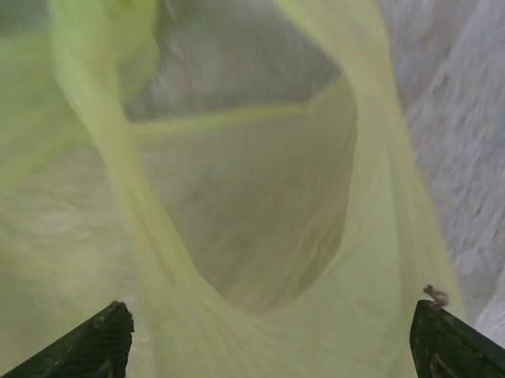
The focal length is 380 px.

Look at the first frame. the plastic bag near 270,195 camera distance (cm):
13.6
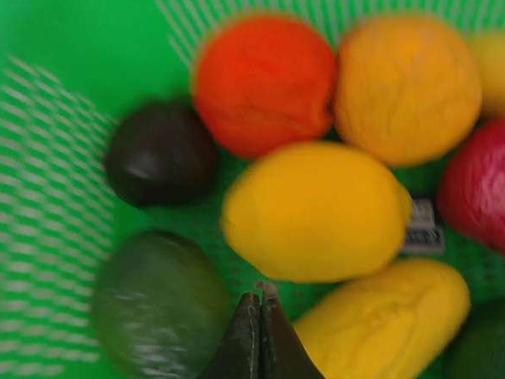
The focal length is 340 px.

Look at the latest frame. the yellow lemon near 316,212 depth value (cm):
13.9
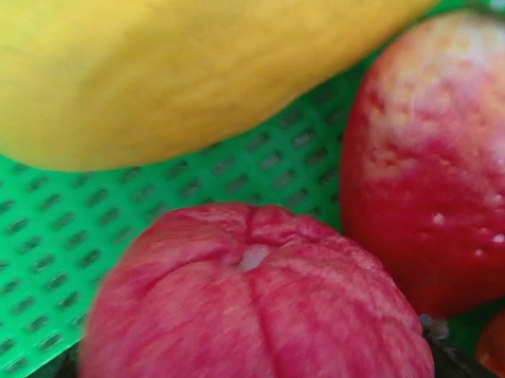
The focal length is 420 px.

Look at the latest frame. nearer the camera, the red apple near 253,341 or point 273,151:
red apple near 253,341
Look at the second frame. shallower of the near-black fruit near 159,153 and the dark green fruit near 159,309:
dark green fruit
